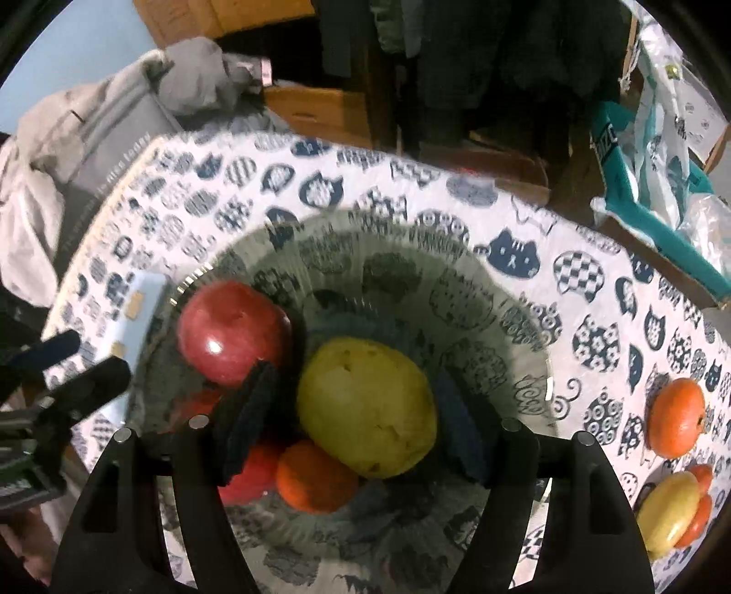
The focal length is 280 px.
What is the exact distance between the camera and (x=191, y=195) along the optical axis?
0.252 metres

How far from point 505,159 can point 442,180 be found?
44.1 centimetres

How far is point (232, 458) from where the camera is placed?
67mm

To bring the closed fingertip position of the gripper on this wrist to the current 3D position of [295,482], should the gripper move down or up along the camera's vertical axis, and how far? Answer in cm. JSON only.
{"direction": "down", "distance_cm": 5.5}

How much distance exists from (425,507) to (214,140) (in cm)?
39.6

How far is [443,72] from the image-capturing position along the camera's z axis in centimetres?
26.6

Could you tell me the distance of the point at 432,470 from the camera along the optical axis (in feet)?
0.451

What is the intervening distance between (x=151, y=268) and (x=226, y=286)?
0.564ft

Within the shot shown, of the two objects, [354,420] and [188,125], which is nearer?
[354,420]

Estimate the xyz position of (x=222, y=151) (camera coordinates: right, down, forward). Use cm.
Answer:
(-14.4, -16.0, 25.8)

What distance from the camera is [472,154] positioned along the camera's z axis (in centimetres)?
51.3

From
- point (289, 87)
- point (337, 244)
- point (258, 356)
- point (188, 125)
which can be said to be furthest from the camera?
point (289, 87)

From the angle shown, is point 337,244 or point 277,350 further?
point 337,244

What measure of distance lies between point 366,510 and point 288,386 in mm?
96

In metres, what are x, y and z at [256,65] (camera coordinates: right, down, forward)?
(-0.260, -0.621, 0.539)

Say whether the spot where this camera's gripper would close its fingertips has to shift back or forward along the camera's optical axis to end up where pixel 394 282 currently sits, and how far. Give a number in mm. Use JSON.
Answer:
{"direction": "forward", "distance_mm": 58}

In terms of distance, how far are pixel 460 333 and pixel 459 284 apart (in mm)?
31

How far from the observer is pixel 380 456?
9.9 centimetres

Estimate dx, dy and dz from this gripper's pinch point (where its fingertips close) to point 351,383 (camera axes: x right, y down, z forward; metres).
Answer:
(-0.002, -0.002, -0.023)

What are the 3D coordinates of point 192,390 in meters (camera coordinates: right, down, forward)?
(-0.122, 0.072, 0.181)

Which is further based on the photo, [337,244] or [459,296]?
[337,244]

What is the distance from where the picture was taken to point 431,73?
0.275 m

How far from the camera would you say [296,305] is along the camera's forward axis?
0.658 ft

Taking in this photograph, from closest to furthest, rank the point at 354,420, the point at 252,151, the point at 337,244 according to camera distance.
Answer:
1. the point at 354,420
2. the point at 337,244
3. the point at 252,151

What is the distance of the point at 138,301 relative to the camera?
220mm

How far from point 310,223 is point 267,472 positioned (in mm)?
171

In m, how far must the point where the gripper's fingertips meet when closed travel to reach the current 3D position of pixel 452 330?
0.073
